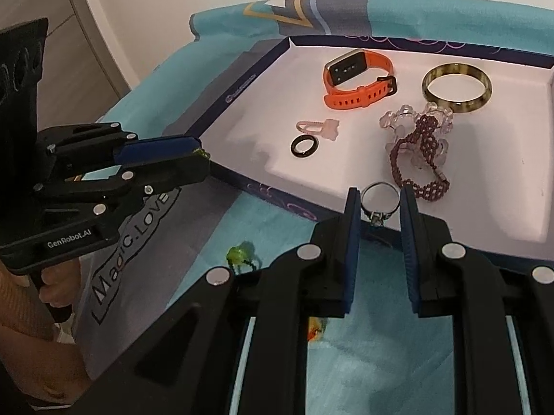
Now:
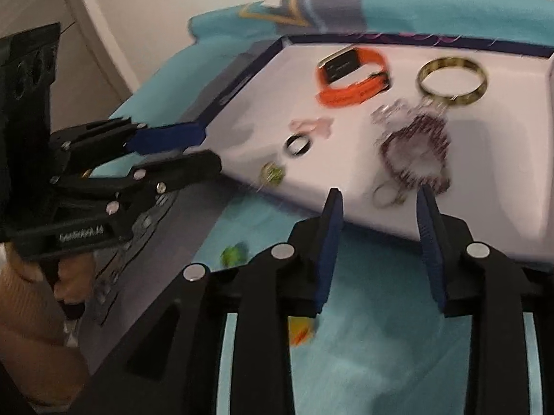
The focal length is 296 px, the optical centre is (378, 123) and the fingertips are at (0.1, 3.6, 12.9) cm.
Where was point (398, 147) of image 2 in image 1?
[404, 151]
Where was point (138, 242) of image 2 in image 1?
[138, 240]
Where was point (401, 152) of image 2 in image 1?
[407, 156]
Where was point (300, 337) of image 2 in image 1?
[311, 335]
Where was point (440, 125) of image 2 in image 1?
[445, 131]
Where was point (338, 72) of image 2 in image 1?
[344, 75]
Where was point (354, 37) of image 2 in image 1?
[360, 40]
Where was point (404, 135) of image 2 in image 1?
[410, 139]
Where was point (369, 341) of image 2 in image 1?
[376, 339]
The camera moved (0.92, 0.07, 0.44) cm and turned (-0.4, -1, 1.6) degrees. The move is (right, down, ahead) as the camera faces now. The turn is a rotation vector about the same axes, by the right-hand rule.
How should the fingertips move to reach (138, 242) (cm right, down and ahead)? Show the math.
In image 1: (138, 240)
Lens distortion: too large to triangulate
Depth ≈ 18.2 cm
Right of the camera ≈ -21.4 cm
Down from the camera ≈ 10.6 cm
Offset = (right, down, depth) - fingertips = (-21.4, 10.6, 18.2) - (0.1, 3.6, 12.9) = (-21.5, 7.0, 5.3) cm
Between the fingers? no
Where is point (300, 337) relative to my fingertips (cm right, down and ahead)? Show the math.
In image 1: (311, 335)
Lens distortion: too large to triangulate
Depth ≈ 11.9 cm
Right of the camera ≈ -4.0 cm
Down from the camera ≈ 11.0 cm
Offset = (right, down, depth) - fingertips = (-4.0, 11.0, 11.9) - (0.1, 3.6, 12.9) = (-4.1, 7.4, -1.0) cm
Between the fingers? no
